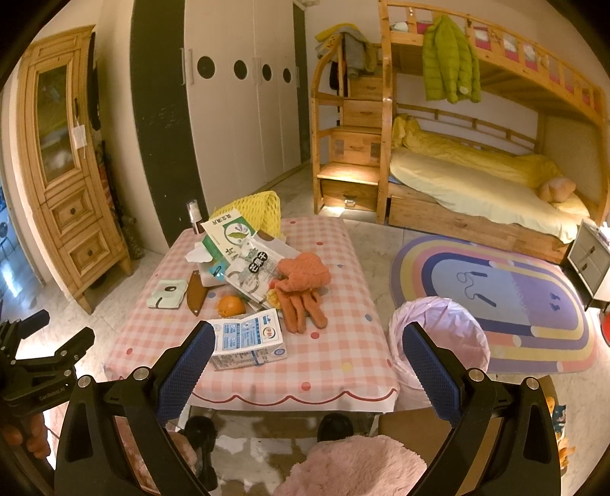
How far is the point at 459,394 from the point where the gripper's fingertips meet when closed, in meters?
0.088

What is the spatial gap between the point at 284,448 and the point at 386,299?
0.700m

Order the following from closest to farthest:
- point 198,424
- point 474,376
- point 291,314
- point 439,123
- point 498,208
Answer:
point 474,376
point 291,314
point 198,424
point 498,208
point 439,123

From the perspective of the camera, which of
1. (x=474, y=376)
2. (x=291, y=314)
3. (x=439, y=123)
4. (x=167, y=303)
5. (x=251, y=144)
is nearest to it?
(x=474, y=376)

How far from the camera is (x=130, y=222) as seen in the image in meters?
1.179

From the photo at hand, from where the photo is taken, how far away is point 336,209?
5.503 ft

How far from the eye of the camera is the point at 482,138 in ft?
6.035

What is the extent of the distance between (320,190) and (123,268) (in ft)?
4.597

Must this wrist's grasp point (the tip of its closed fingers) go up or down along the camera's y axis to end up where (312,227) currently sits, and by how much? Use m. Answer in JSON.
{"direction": "up", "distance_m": 0.119}

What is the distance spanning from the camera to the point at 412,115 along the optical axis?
80.95 inches

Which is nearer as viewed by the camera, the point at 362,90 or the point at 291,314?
the point at 291,314

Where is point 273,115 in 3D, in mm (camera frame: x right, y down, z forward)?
(-317, -1320, 1850)

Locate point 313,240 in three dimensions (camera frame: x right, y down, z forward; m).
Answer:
(0.012, -0.043, 0.541)

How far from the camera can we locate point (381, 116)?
1.658m

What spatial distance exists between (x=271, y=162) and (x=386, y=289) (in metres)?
1.620

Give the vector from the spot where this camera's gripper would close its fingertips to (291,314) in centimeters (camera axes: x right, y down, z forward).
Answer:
(-2.5, 4.4, 20.9)

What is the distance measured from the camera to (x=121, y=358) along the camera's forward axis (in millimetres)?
278

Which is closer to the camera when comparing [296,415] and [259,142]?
[296,415]

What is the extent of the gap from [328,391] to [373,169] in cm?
161.0

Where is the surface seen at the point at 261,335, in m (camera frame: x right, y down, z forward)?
(-0.059, 0.097, 0.287)

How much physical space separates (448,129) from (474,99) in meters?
1.363

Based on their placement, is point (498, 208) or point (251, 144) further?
point (251, 144)

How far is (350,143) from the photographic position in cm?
157.6

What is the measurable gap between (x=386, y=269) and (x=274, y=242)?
0.822m

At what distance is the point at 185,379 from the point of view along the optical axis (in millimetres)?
76

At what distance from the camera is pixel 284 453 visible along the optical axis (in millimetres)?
484

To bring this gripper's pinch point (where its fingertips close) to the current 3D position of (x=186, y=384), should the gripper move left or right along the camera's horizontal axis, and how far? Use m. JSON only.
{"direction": "left", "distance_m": 0.051}
